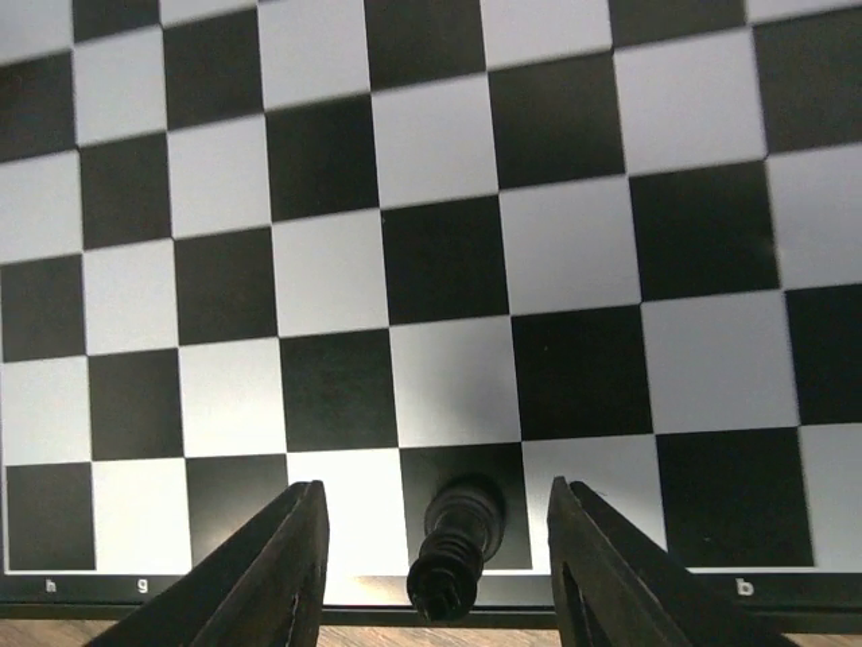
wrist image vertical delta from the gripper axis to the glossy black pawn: down by 21 millimeters
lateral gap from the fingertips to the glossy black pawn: right by 7 millimeters
